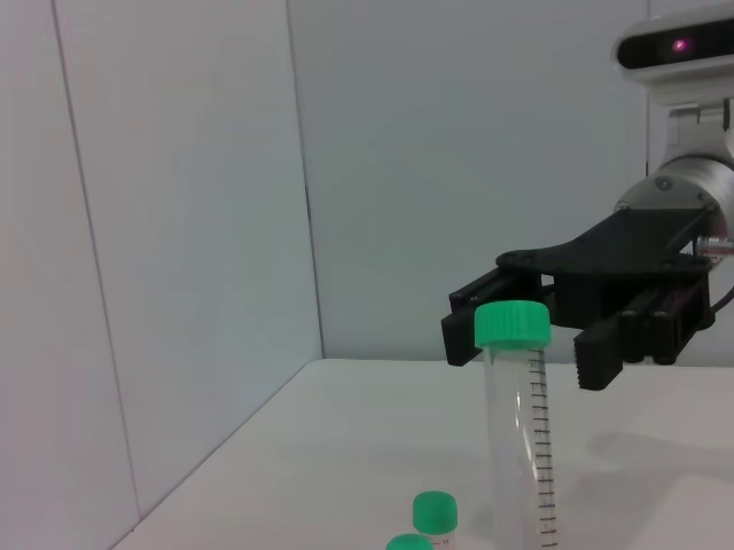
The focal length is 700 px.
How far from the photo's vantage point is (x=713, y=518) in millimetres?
502

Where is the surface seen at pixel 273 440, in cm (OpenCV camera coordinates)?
(-8.4, 15.9, 68.1)

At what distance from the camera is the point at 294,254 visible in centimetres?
84.9

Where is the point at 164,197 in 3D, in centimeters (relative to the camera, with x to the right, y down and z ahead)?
(-16.4, -6.8, 59.2)

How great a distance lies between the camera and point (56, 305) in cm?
47.2

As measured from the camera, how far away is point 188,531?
1.756ft

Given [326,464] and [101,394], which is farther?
[326,464]

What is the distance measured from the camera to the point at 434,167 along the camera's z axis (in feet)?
2.738

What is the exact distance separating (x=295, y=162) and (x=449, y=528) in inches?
23.80

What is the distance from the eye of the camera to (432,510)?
32.1 centimetres

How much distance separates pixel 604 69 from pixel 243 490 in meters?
0.567

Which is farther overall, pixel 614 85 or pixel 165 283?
pixel 614 85

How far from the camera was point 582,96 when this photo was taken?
2.530ft

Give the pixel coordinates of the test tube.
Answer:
(515, 435)

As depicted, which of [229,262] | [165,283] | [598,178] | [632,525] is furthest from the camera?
[598,178]

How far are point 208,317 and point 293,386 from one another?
196mm

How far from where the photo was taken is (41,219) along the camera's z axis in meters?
0.461

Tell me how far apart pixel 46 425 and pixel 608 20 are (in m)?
0.661
